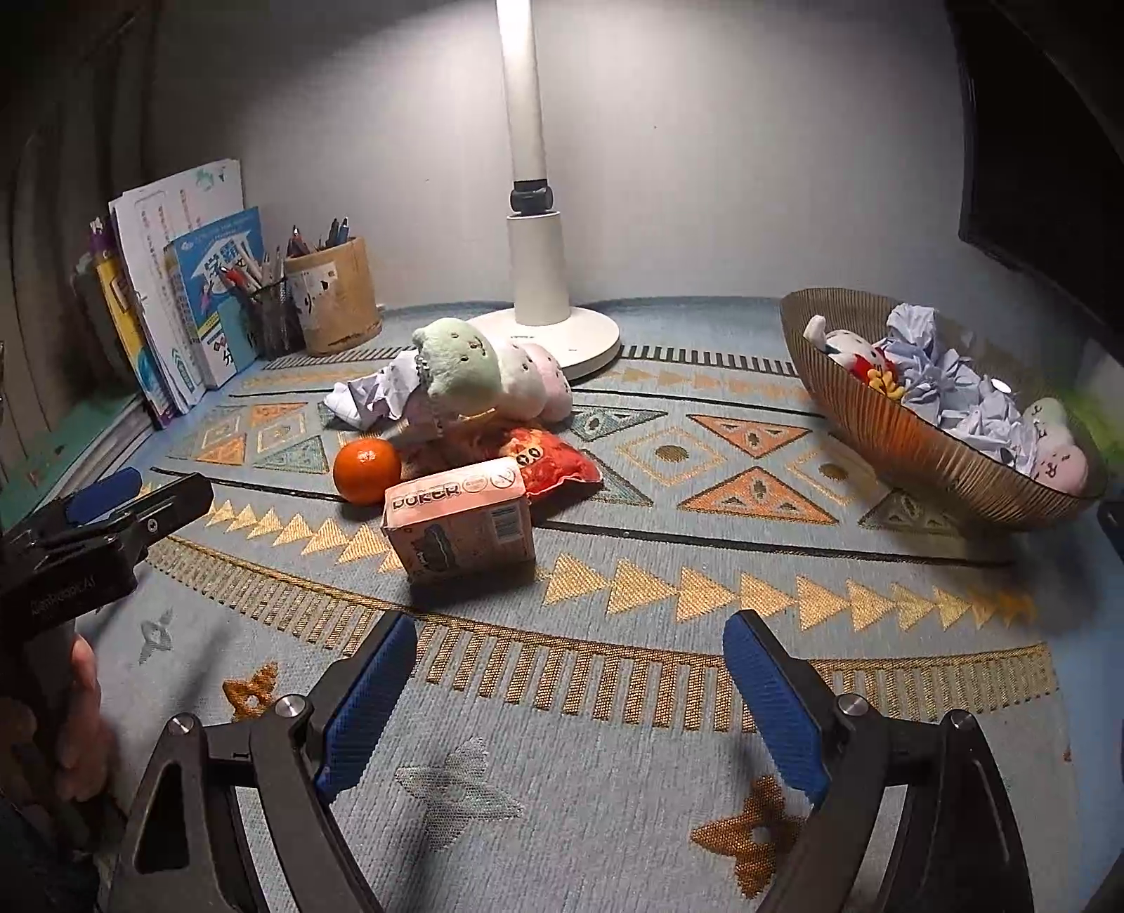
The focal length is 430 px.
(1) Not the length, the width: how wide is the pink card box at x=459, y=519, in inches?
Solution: I'd estimate 2.3 inches.
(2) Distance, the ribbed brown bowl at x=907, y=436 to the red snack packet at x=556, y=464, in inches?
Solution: Around 6.8 inches, point to point.
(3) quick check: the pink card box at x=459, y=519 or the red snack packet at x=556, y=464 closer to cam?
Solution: That would be the pink card box.
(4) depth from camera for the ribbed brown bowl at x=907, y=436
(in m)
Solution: Around 0.150 metres.
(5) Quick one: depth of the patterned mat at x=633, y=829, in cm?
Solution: It's roughly 10.5 centimetres from the lens.
